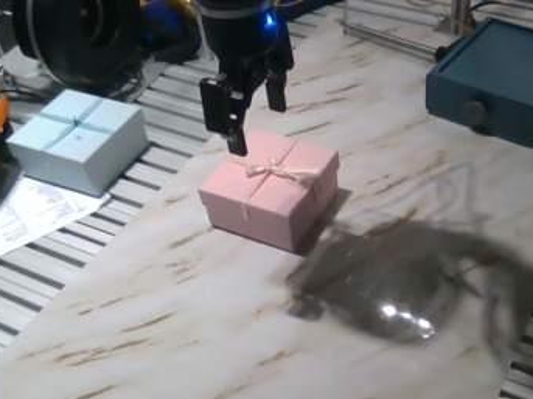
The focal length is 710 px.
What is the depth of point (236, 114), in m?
0.77
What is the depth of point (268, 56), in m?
0.77
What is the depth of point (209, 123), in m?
0.76
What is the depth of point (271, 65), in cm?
78.2
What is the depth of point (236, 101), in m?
0.76
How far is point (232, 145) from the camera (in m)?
0.79
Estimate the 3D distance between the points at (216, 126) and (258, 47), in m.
0.09
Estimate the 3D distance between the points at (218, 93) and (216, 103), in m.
0.01
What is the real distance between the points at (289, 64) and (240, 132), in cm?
11.4
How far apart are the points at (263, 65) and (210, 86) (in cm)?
8.2
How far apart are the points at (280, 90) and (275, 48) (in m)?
0.05
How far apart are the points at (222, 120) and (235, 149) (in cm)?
5.5
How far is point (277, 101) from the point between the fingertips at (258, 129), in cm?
4.5
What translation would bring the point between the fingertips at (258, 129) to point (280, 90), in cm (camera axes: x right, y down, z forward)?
2.5, -4.6, 0.1
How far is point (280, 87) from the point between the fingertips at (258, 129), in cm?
5.5
